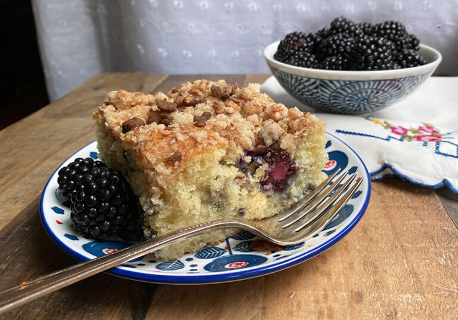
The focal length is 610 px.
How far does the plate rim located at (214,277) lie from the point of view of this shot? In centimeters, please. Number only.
24.3
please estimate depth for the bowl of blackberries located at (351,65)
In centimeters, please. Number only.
39.6
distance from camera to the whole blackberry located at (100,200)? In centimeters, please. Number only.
28.3
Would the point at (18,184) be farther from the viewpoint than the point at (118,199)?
yes
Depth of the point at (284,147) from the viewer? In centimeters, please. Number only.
29.4
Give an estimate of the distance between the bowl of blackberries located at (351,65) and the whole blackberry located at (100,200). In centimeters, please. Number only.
19.6
